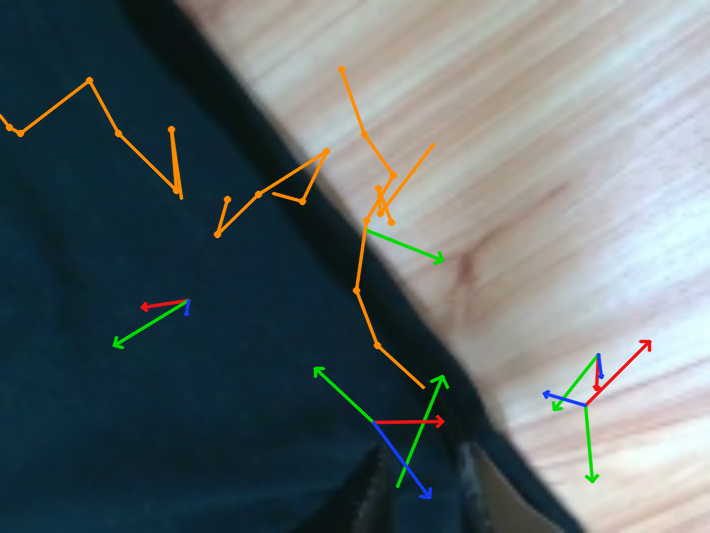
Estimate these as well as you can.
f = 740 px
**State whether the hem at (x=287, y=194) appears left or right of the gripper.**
left

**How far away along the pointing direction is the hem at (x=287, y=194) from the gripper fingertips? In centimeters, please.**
3.4

